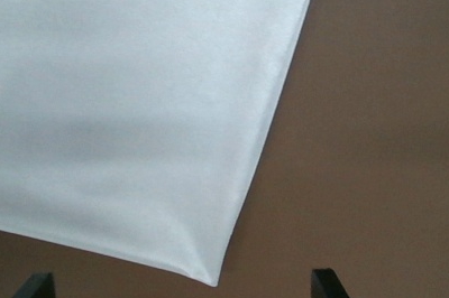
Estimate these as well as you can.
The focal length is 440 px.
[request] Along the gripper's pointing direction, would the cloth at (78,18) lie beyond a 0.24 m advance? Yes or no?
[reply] no
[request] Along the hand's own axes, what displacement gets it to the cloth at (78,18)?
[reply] Move the gripper 9 cm left, 11 cm up and 17 cm forward.
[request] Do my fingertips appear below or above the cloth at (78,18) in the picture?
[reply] In the picture, the fingertips are below the cloth at (78,18).
